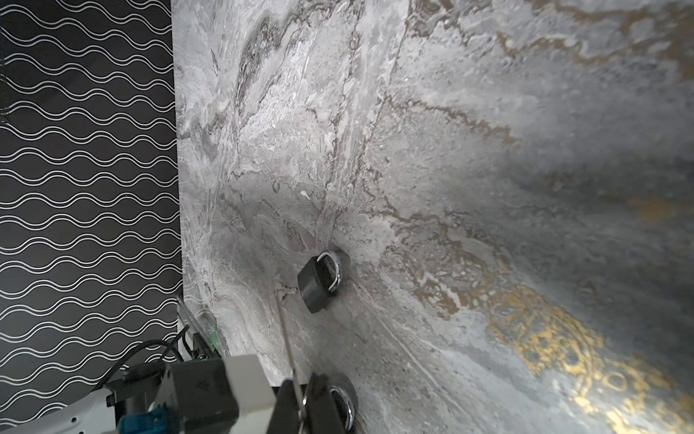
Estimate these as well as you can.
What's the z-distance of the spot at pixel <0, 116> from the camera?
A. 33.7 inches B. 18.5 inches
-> B
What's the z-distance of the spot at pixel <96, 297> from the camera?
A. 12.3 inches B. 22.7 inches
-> B
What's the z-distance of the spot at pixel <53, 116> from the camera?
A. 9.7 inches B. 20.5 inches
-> B
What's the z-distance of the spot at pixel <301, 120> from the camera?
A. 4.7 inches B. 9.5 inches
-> B
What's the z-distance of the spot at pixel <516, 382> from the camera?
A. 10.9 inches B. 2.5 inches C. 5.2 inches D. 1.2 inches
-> C
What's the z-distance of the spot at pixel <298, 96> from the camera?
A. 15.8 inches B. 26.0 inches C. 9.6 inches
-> C
